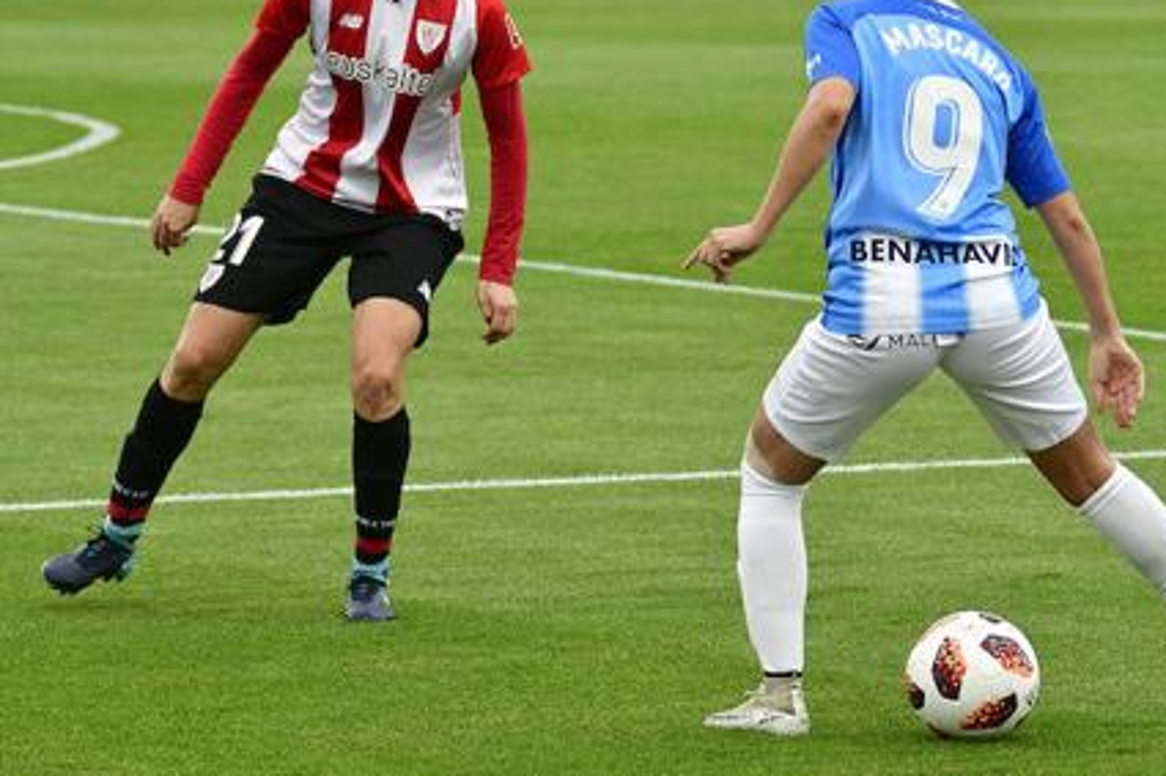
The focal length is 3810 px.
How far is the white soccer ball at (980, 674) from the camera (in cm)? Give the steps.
Opposite edges: (903, 674), (1041, 675)
True size ≈ 27.9 cm
Size in pixels = √((1041 − 903)² + (675 − 674)²) = 138 px
Distance = focal length × true size ÷ size in pixels = 3810 × 27.9 ÷ 138 = 770.3 cm
